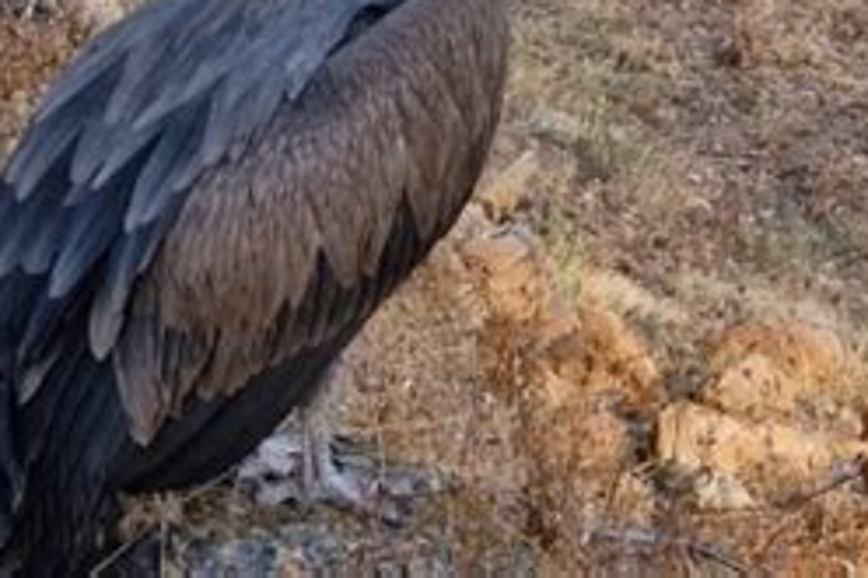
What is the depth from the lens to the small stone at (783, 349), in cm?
658.6
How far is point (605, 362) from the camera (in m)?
6.113
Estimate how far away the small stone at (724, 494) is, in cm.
530.9
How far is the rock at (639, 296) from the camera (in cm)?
704.7
